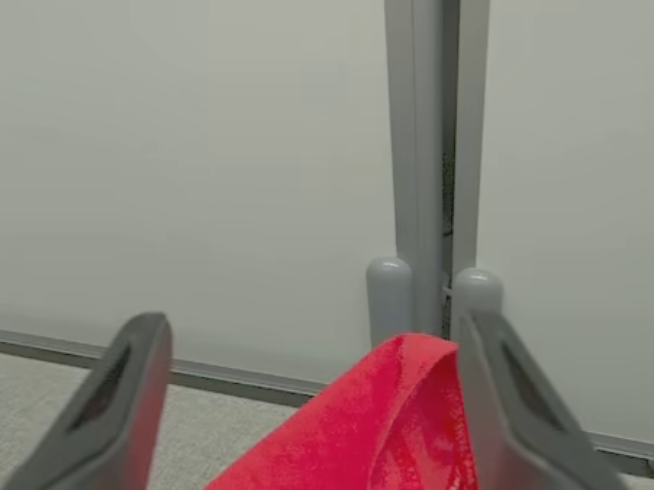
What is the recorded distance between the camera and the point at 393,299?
0.588 meters

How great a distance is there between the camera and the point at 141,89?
57.3 cm

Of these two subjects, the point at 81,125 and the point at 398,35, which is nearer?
the point at 398,35

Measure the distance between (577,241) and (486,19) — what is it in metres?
0.171

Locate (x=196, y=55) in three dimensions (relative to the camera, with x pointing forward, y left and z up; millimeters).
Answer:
(542, 100, 144)

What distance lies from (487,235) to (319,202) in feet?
0.440

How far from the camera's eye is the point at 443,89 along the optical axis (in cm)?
50.8

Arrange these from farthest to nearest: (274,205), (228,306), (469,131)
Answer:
1. (228,306)
2. (274,205)
3. (469,131)

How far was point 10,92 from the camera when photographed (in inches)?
24.32

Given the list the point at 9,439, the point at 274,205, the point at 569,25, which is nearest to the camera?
the point at 9,439

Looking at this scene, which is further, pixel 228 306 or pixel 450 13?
pixel 228 306

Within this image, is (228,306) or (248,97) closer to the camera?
(248,97)

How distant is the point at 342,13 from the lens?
49.1 centimetres

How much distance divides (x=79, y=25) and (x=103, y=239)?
204 millimetres

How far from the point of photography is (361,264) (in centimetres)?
59.2

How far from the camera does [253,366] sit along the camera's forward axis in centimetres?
69.8

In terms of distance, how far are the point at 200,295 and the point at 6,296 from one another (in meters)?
0.255

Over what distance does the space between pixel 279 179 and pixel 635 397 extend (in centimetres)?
33.4

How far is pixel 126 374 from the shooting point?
0.305 ft

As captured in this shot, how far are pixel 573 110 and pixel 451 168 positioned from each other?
100 millimetres

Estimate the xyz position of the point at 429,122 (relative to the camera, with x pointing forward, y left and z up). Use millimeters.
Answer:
(516, -73, 88)

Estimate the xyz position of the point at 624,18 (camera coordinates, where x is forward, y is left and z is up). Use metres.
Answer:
(0.435, -0.177, 0.136)

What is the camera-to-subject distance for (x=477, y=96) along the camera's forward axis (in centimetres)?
49.0
